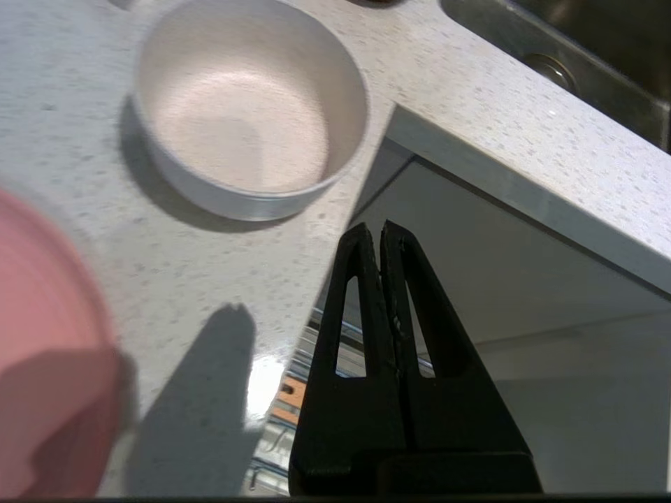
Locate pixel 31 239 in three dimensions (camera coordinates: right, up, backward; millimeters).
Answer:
(-138, 6, -204)

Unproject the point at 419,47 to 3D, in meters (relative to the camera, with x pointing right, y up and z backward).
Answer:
(0.058, 0.141, -0.309)

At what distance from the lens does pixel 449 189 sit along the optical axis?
0.390 m

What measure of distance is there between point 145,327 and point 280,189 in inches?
4.11

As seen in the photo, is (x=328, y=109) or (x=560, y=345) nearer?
(x=328, y=109)

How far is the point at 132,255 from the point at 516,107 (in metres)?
0.274

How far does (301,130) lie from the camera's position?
276 mm

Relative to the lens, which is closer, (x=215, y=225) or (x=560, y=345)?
(x=215, y=225)

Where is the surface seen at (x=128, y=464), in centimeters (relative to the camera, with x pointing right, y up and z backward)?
(-9.2, -9.5, -19.9)

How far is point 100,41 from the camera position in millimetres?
260

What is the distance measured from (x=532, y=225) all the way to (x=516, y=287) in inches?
5.15

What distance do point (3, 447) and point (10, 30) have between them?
0.711 ft

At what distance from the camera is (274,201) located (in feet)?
0.693

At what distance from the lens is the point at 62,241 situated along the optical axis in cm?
19.4

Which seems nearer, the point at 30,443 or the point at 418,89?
the point at 30,443

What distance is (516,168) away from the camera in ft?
1.020

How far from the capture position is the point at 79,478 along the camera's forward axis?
7.48 inches

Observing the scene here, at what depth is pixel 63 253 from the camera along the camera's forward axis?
7.73 inches

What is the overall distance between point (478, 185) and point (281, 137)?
158mm

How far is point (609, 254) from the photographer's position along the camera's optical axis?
1.166ft

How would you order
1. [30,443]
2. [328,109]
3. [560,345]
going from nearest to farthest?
[30,443]
[328,109]
[560,345]

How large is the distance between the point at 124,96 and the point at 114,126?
0.065 feet

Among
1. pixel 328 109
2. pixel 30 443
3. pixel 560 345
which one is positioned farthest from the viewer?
pixel 560 345
